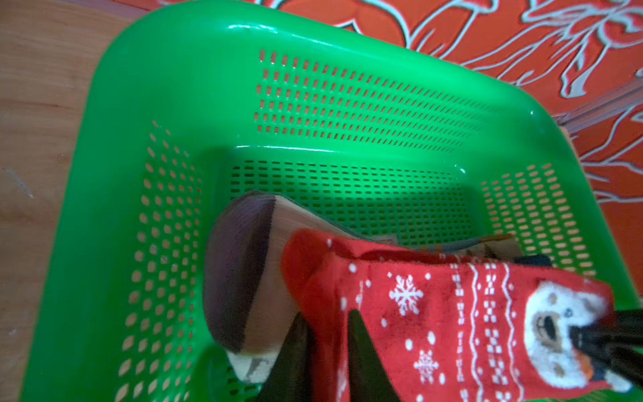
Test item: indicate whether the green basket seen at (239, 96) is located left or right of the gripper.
Left.

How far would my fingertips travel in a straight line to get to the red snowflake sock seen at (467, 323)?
105 mm.

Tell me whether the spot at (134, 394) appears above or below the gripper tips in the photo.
Below.

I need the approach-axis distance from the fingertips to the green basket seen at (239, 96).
113 mm.

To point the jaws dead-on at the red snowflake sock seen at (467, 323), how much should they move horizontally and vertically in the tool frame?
Right 90 mm and down 44 mm.

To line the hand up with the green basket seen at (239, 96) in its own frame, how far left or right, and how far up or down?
Left 61 mm and up 74 mm.

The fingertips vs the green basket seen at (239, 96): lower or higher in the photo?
Lower.

